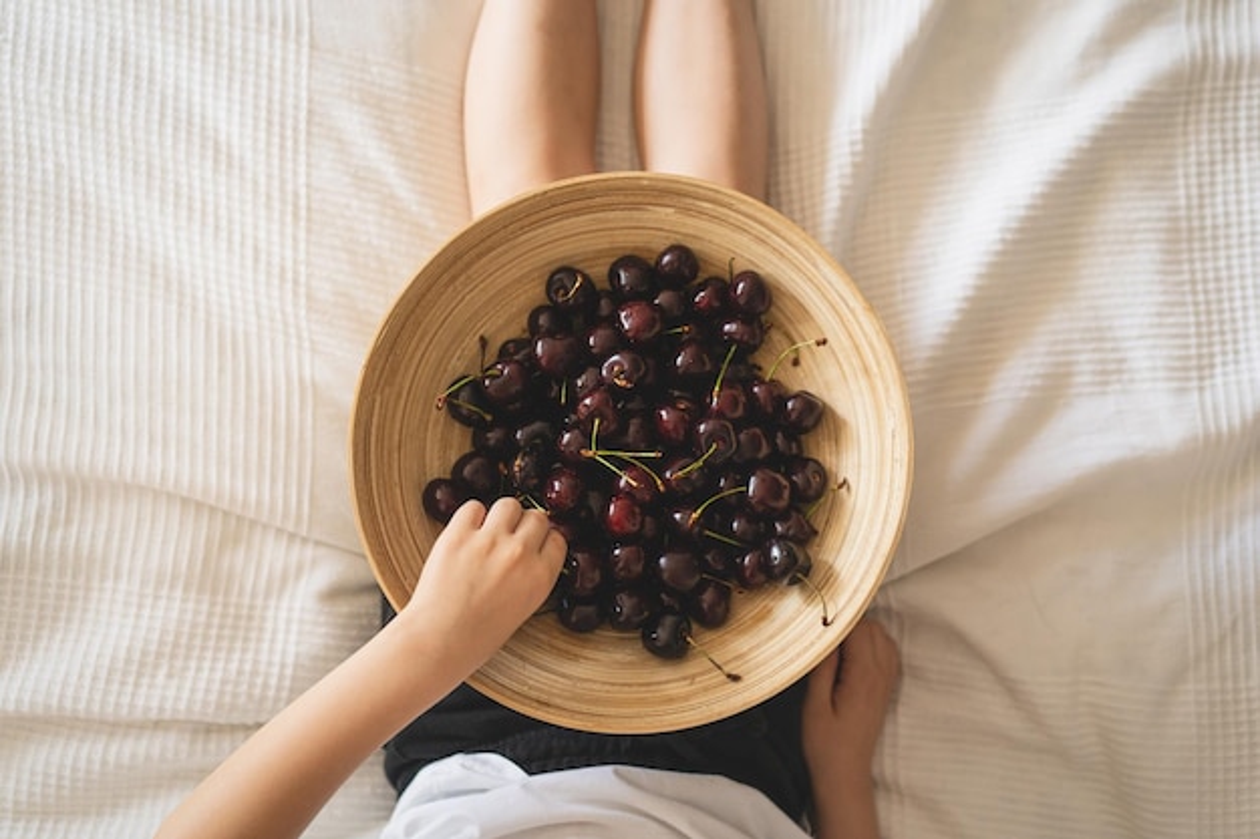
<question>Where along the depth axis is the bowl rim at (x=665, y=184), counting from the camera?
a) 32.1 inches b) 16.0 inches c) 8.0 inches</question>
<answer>a</answer>
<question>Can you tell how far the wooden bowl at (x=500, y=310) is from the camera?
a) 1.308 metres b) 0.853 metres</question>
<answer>b</answer>
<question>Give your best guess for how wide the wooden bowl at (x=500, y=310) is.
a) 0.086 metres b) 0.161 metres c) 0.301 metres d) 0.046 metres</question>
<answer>c</answer>
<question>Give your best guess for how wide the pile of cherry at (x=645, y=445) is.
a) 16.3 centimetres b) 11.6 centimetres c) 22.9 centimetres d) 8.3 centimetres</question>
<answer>c</answer>
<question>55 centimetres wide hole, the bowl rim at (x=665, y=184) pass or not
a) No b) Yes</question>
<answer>b</answer>
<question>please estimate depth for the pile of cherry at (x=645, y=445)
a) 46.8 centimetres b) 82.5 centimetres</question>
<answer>b</answer>
